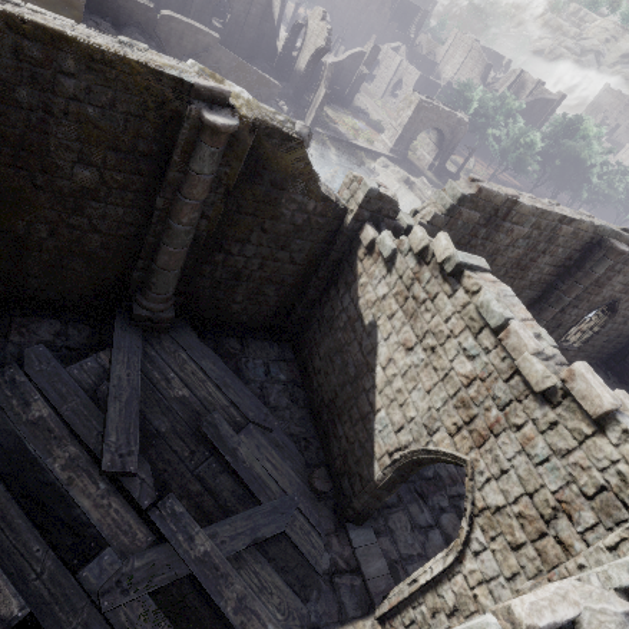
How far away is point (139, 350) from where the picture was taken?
11.2m

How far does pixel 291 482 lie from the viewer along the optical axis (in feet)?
37.3

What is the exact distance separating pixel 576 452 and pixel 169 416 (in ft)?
26.6

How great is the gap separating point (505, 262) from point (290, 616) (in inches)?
474

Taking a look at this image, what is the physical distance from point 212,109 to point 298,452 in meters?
8.43

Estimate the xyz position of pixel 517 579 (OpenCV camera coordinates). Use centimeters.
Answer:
(319, 410, 750)

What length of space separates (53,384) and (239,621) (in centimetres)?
577

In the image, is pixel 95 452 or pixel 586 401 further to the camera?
pixel 95 452

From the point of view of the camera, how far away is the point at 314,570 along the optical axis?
33.8ft

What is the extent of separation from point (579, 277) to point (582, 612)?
1585cm

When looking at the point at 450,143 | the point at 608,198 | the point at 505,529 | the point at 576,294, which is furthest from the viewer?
the point at 608,198

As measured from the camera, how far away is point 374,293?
11311 millimetres

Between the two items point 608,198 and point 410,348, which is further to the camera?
point 608,198

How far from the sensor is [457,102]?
54.8 meters

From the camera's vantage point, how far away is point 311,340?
13655 millimetres

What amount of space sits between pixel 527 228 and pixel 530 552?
1023 cm

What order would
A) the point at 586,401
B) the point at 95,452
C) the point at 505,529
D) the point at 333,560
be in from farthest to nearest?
the point at 333,560 → the point at 95,452 → the point at 505,529 → the point at 586,401

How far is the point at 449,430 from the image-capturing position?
8.92 meters

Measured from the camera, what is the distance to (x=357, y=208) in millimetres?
11756

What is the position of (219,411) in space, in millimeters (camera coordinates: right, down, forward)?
(-2322, 2347, 11560)

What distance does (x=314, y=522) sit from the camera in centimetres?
1102

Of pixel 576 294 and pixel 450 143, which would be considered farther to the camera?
pixel 450 143

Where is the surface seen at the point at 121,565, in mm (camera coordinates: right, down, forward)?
(-3307, 4249, 8277)
